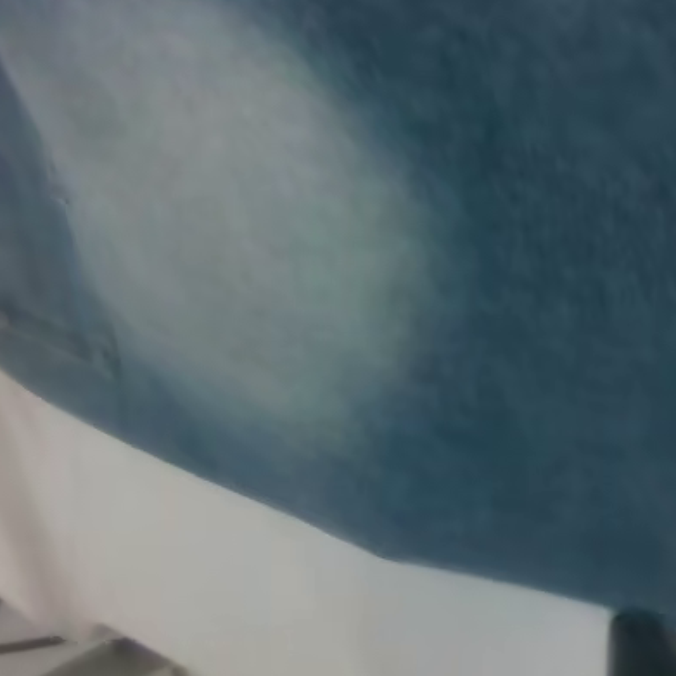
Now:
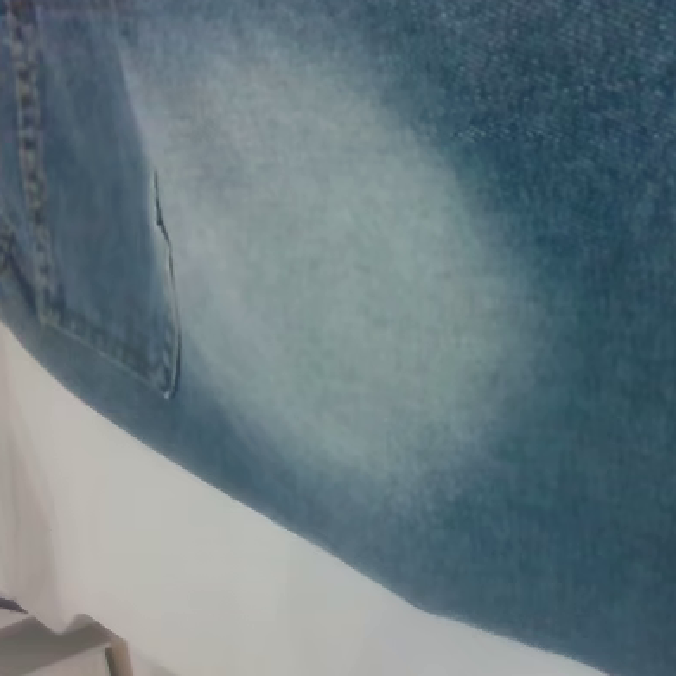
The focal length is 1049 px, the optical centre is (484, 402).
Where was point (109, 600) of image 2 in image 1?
[111, 602]
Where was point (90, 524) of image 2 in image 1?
[80, 528]
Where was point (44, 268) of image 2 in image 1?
out of view
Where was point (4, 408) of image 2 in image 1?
out of view
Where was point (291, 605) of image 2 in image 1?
[271, 575]
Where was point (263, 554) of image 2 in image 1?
[236, 526]
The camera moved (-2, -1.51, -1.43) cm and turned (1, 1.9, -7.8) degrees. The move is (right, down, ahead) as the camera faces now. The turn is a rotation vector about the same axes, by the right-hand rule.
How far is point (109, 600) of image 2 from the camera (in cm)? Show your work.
In image 1: (111, 602)
Lens distortion: small
With the camera's turn undone = (111, 602) rotated by (-1, -1.9, 7.8) degrees = (45, 568)
Shift in x = 45 - 109 = -64 px
Pixels from centre = 45 - 484 = -439 px
Depth = (focal length * move right - pixels from centre * move ahead) / shift = (1049 * (-2) - (-439) * (-1.43)) / (-64) = (-2098 - 627.77) / (-64) = -2725.77 / (-64) = 42.6 cm
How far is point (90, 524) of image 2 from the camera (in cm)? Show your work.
In image 1: (80, 528)
Lens distortion: small
With the camera's turn undone = (80, 528) rotated by (-1, -1.9, 7.8) degrees = (24, 489)
Shift in x = 24 - 90 = -66 px
Pixels from centre = 24 - 484 = -460 px
Depth = (focal length * move right - pixels from centre * move ahead) / shift = (1049 * (-2) - (-460) * (-1.43)) / (-66) = (-2098 - 657.8) / (-66) = -2755.8 / (-66) = 41.8 cm
